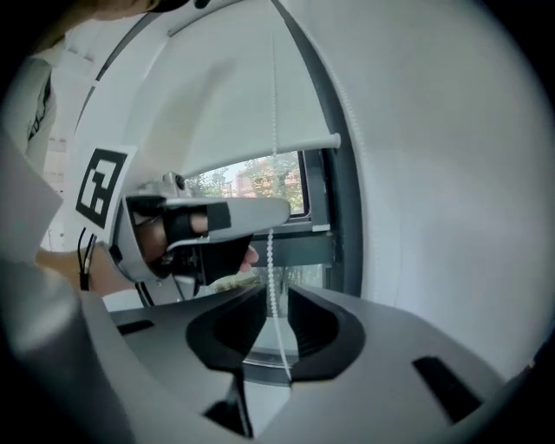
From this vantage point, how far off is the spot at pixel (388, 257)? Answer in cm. about 12.7 centimeters
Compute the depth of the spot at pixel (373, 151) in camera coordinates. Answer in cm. about 13.4 centimeters
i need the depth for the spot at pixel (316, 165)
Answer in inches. about 9.1 inches
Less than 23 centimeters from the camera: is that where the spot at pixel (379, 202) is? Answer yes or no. yes
